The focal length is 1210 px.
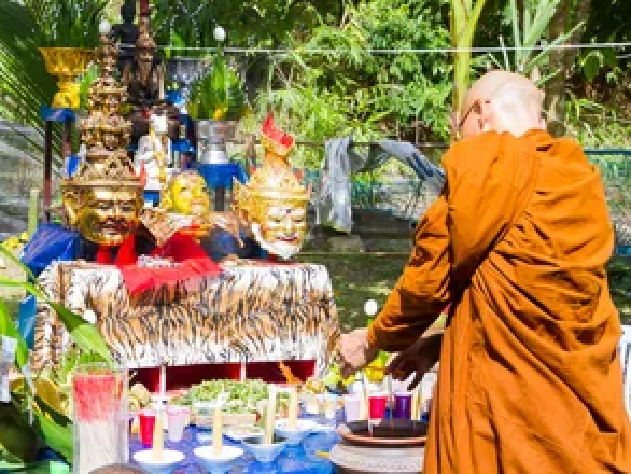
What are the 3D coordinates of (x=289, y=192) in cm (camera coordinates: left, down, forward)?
(10, -17, 477)

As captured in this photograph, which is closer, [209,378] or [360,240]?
[209,378]

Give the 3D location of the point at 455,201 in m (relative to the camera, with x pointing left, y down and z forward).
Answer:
(-0.34, -0.09, 2.95)

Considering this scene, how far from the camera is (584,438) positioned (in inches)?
117

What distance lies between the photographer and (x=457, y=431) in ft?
9.78

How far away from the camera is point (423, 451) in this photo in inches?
131

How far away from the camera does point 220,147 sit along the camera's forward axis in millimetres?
5171

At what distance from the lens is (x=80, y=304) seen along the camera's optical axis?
14.4ft

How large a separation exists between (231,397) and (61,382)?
0.61m

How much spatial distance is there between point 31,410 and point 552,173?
177 cm

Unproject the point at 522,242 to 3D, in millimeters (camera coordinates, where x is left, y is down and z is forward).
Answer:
(-495, 13, 2952)

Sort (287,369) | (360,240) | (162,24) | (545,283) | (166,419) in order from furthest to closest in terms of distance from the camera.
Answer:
(360,240) > (162,24) > (287,369) > (166,419) > (545,283)

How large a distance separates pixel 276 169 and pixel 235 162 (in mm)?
627

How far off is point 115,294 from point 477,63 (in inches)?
428

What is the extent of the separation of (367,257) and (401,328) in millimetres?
8913

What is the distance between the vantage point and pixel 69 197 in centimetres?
447

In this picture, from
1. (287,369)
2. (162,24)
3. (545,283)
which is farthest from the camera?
(162,24)

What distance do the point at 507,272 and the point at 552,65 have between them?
18.0 ft

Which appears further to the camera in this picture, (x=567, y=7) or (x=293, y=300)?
(x=567, y=7)

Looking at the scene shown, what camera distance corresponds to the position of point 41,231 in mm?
5167

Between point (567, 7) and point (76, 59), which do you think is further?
point (567, 7)

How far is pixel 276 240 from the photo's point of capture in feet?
15.7

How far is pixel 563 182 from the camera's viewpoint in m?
3.00
